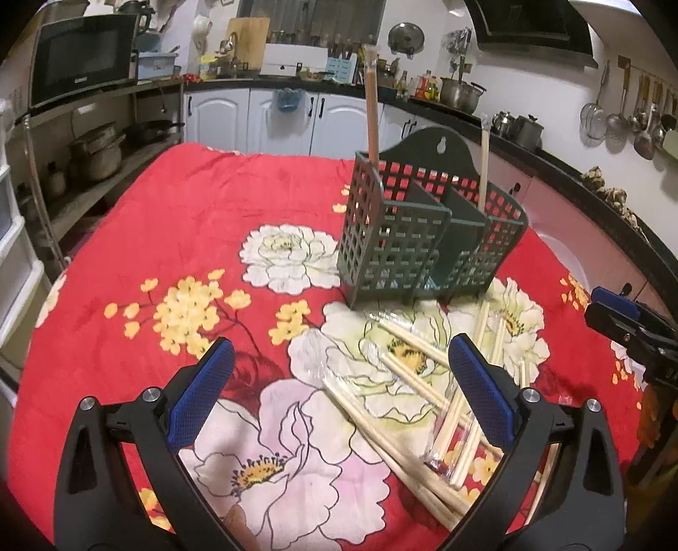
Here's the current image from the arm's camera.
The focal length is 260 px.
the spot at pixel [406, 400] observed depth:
175 millimetres
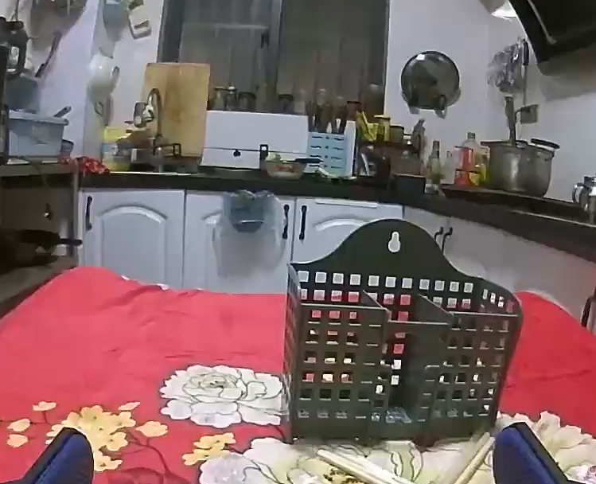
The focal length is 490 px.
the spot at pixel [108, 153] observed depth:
2202 millimetres
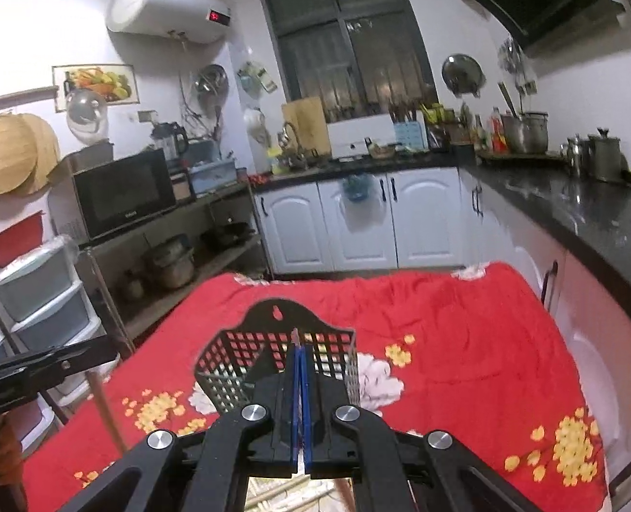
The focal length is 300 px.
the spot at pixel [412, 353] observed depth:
406 millimetres
